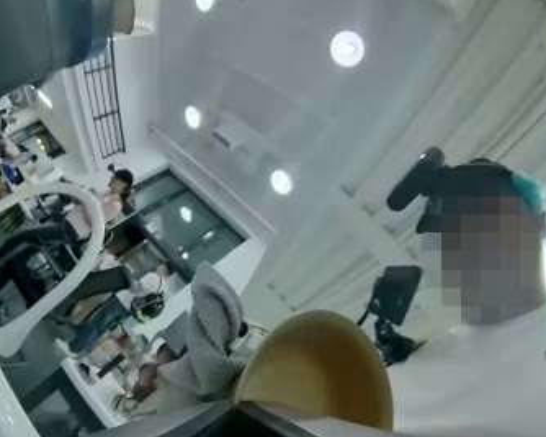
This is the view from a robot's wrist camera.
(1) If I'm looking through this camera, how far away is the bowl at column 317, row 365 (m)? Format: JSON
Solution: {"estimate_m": 0.135}
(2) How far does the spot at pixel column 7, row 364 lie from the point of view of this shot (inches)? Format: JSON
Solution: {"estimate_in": 35.0}
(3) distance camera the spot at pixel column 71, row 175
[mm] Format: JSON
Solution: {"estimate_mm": 4599}
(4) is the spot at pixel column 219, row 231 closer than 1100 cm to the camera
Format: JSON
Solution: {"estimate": true}
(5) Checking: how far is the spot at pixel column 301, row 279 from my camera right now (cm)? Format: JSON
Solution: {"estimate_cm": 296.6}
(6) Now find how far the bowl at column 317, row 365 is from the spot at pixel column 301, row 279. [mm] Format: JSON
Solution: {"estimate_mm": 2918}
